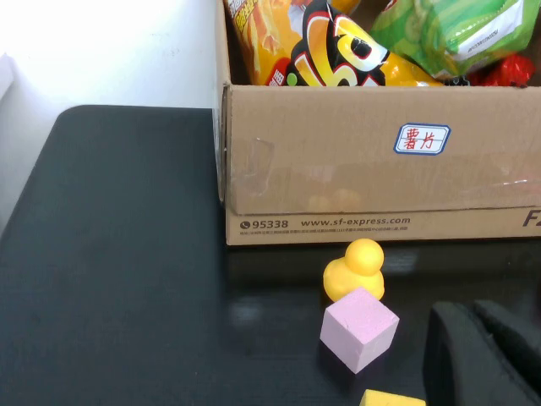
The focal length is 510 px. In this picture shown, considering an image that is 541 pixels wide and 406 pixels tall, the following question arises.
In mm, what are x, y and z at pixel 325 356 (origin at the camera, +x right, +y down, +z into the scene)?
(41, 104, 362)

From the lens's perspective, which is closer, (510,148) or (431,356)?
(431,356)

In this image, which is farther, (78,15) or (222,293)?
(78,15)

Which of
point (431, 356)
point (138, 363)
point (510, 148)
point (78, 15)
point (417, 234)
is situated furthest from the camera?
point (78, 15)

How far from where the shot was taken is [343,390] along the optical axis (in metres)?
0.343

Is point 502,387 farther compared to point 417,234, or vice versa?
point 417,234

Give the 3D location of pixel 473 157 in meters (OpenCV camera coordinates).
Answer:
(0.161, -0.041, 0.401)

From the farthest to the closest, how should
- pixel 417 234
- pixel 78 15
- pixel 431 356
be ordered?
pixel 78 15 > pixel 417 234 > pixel 431 356

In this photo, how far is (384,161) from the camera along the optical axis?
394 millimetres

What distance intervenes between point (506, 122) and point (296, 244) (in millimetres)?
192

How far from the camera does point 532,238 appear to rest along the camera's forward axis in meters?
0.478

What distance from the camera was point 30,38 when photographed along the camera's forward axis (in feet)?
1.855

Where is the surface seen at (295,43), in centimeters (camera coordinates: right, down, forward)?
(2.1, -12.7, 39.1)

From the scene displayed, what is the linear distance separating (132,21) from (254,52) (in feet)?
0.693

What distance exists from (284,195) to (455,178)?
0.456ft

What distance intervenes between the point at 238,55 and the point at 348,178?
173 mm

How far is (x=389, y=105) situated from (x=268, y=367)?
0.201m

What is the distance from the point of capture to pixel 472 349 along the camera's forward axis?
3.47 inches

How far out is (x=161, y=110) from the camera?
0.618 metres

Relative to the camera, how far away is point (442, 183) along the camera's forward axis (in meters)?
0.417

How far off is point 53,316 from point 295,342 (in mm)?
176

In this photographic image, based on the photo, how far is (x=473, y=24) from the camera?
0.329 m

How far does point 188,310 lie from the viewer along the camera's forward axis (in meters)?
0.385
